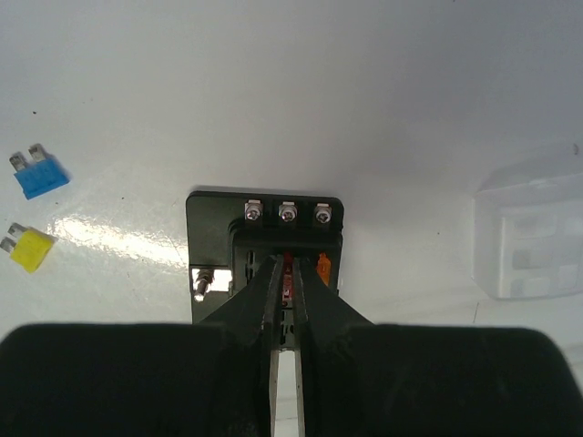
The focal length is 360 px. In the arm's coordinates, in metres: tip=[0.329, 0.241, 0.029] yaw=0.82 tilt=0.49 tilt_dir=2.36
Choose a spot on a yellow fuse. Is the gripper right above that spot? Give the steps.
Yellow fuse: pixel (31, 246)
Going straight down, the gripper lands at: (281, 240)
Offset right in the image: about -0.117 m
Offset up in the image: about 0.001 m
Image right, in the arm's axes = (cos(yaw), sin(yaw)) = (cos(0.82), sin(0.82)) = (0.682, 0.731)
Image up, in the arm's axes = (-sin(yaw), cos(yaw)) = (-0.731, 0.682)
Move = offset right * image right + offset up * image up = -0.117 * (0.682, 0.731) + 0.001 * (-0.731, 0.682) = (-0.081, -0.085) m
New position = tip + move = (0.329, 0.241) + (-0.081, -0.085) = (0.248, 0.156) m
Distance to move = sqrt((-0.081)^2 + (-0.085)^2) = 0.117 m
Lined up (within 0.02 m)? 0.117 >= 0.02, so no
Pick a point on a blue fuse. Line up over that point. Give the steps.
Blue fuse: pixel (41, 177)
Going straight down, the gripper lands at: (281, 240)
Offset right in the image: about -0.101 m
Offset up in the image: about 0.034 m
Image right, in the arm's axes = (cos(yaw), sin(yaw)) = (cos(0.82), sin(0.82)) = (0.682, 0.731)
Image up, in the arm's axes = (-sin(yaw), cos(yaw)) = (-0.731, 0.682)
Move = offset right * image right + offset up * image up = -0.101 * (0.682, 0.731) + 0.034 * (-0.731, 0.682) = (-0.094, -0.051) m
New position = tip + move = (0.329, 0.241) + (-0.094, -0.051) = (0.235, 0.190) m
Distance to move = sqrt((-0.094)^2 + (-0.051)^2) = 0.107 m
Already lined up (within 0.02 m)? 0.107 >= 0.02, so no
